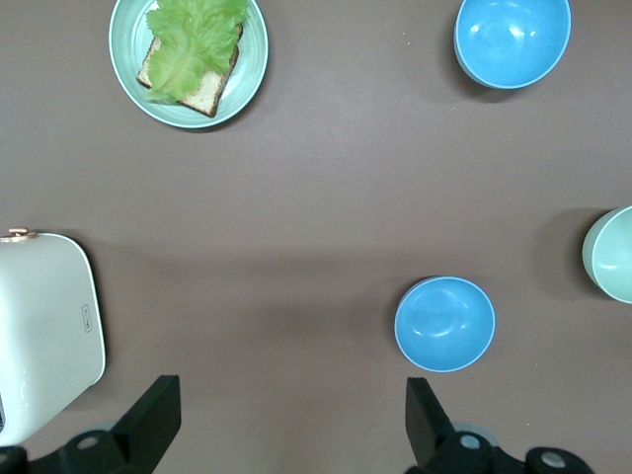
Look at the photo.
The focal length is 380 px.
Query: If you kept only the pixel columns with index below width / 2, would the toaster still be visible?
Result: yes
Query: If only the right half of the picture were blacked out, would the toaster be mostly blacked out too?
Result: no
